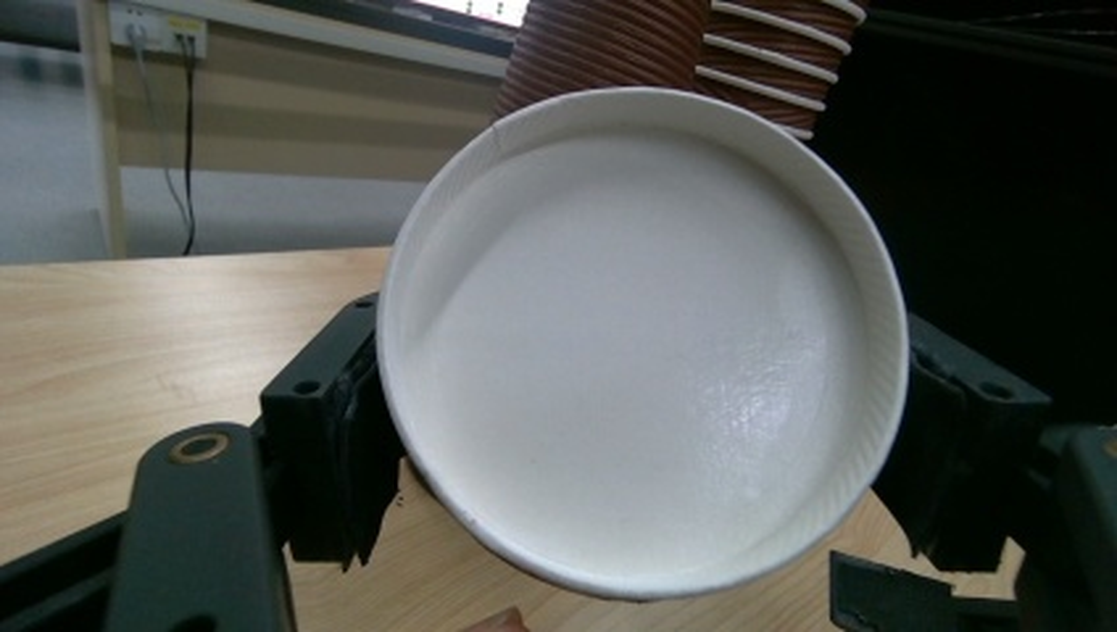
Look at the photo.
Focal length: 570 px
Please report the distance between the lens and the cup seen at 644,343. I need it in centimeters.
8.6 cm
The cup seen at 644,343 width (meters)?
0.071 m
